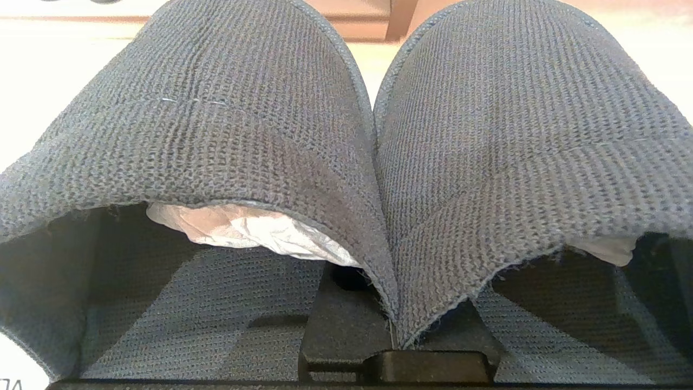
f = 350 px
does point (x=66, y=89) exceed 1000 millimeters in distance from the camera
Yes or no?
no
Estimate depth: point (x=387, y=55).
61 centimeters from the camera.
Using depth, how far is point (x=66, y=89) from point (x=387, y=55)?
The distance is about 57 centimeters.
